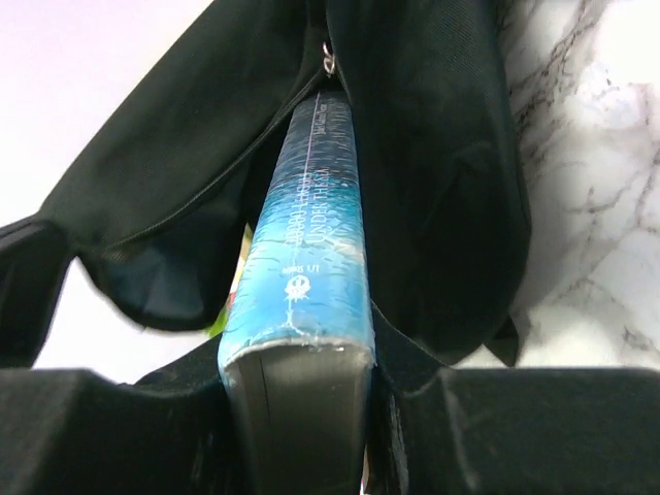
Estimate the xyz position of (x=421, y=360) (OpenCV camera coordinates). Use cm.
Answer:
(1.9, 2.3, 8.5)

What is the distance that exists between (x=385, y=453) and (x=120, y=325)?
77.2 cm

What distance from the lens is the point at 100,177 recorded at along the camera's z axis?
188 mm

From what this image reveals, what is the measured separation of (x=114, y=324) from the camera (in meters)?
0.73

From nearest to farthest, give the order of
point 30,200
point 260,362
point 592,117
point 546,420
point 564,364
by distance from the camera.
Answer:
point 546,420, point 260,362, point 592,117, point 564,364, point 30,200

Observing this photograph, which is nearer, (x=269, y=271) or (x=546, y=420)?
(x=546, y=420)

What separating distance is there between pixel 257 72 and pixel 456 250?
12.6 centimetres

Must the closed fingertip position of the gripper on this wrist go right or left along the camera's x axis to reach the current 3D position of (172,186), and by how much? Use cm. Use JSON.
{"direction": "left", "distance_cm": 6.6}

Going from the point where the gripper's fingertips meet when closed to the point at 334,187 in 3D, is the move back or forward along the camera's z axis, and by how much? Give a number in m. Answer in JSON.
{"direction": "back", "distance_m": 0.029}

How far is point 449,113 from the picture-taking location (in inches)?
7.21

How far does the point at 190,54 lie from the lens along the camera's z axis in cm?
18.2

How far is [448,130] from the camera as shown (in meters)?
0.18

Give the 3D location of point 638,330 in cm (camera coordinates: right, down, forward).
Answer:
(15.2, 4.0, 19.8)

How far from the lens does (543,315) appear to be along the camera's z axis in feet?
0.81

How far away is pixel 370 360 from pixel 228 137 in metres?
0.14

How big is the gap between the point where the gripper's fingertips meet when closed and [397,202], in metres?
0.08

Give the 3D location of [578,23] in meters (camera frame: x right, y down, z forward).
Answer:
(0.125, -0.115, 0.204)

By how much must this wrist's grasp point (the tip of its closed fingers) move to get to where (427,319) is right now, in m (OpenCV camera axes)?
(0.056, 0.017, 0.065)

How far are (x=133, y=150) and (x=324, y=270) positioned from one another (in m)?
0.14

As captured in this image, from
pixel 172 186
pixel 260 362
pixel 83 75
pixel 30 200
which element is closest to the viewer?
pixel 260 362

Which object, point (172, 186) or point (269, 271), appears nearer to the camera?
point (269, 271)

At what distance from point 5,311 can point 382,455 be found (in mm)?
207

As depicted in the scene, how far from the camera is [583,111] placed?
0.682 ft

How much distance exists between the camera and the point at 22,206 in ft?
2.72

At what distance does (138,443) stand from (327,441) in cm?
4.1

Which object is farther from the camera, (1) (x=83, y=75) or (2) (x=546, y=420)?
(1) (x=83, y=75)

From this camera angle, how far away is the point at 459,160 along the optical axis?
0.612ft
